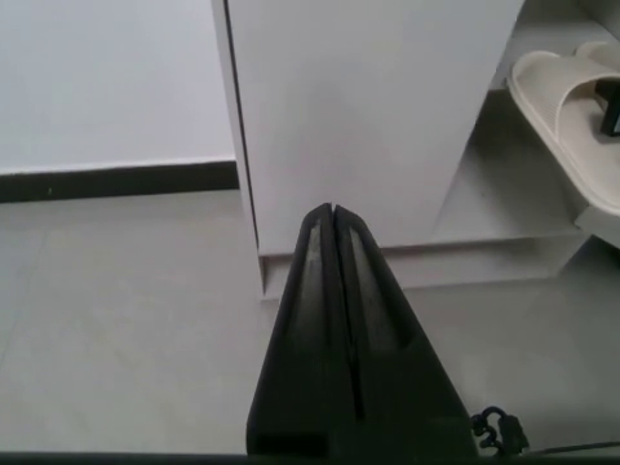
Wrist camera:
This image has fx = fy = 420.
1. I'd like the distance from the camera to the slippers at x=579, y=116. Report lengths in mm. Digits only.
390
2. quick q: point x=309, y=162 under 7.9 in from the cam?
No
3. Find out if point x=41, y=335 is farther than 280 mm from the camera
Yes
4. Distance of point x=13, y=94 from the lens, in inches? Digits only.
23.5
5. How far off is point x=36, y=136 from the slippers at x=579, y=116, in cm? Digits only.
72.3
